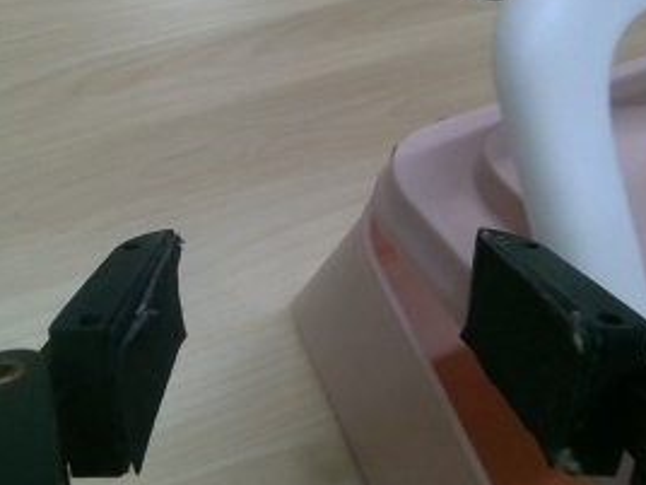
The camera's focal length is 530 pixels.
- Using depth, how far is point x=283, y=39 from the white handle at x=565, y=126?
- I get 253 millimetres.
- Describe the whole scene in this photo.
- A pale pink plastic container with a white, curved bar over it sits on a surface with light wood grain. Two black gripper jaws reach in from the left and right edges, and the right one is in front of the container. Something orange shows in the container's lower part.
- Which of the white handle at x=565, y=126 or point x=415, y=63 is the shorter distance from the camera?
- The white handle at x=565, y=126 sits closer.
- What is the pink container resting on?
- A light wooden surface
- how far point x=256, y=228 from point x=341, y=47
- Best guess: 146 millimetres.
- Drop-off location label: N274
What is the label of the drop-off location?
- N274
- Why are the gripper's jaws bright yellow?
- They aren't yellow; they are black.
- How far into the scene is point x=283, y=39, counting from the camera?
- The camera is 342 millimetres from point x=283, y=39.
